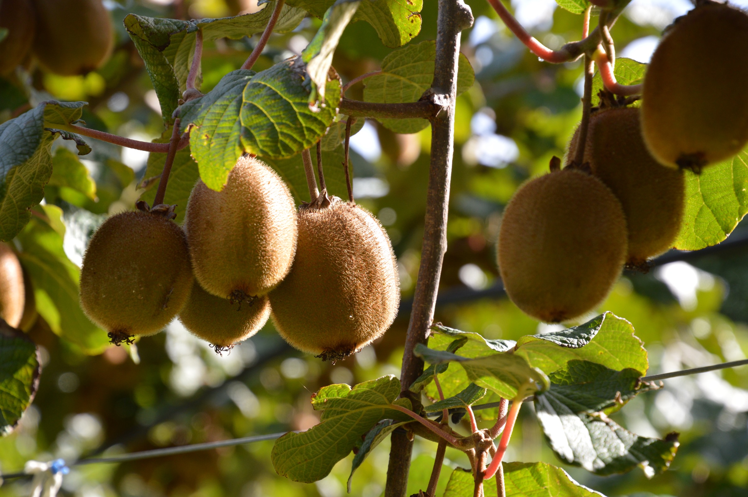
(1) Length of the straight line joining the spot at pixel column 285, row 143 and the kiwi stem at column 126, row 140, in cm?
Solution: 8.6
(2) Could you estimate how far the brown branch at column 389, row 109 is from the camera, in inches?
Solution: 17.4
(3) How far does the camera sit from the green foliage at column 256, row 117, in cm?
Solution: 40.3
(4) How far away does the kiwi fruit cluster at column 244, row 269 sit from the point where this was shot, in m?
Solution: 0.422
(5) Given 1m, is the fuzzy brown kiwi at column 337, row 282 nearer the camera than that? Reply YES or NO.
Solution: YES.
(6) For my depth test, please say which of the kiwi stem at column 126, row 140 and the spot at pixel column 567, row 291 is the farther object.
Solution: kiwi stem at column 126, row 140
